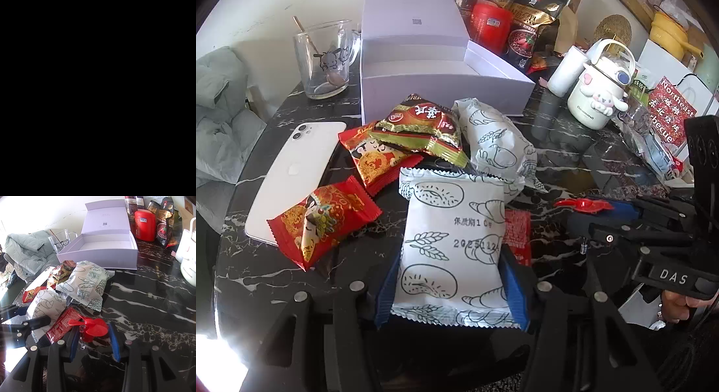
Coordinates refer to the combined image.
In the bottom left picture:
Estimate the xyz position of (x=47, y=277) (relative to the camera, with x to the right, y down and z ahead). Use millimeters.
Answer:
(-161, -54, 261)

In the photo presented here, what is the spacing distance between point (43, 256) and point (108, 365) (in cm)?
97.1

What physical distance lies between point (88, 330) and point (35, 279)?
29.3cm

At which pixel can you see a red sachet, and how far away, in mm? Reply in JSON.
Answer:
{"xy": [63, 325], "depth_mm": 150}

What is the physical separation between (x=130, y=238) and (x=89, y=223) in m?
0.217

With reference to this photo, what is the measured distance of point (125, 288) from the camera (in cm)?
19.0

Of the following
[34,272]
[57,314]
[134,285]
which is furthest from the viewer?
[34,272]

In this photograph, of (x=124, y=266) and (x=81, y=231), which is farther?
(x=81, y=231)

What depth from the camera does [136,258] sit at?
0.198 meters

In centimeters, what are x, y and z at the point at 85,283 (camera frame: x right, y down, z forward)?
(-2.1, -1.7, 15.2)

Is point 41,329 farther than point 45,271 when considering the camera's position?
No

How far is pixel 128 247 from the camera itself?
0.307 meters

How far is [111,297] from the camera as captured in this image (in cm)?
18.2

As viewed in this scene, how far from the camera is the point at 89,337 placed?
0.337 feet

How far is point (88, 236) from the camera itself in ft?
1.226

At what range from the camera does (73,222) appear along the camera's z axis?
1.944 feet

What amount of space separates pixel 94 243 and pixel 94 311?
13.22 inches

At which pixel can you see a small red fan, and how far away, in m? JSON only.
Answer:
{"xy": [93, 327], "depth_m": 0.100}

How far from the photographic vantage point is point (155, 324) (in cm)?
13.0
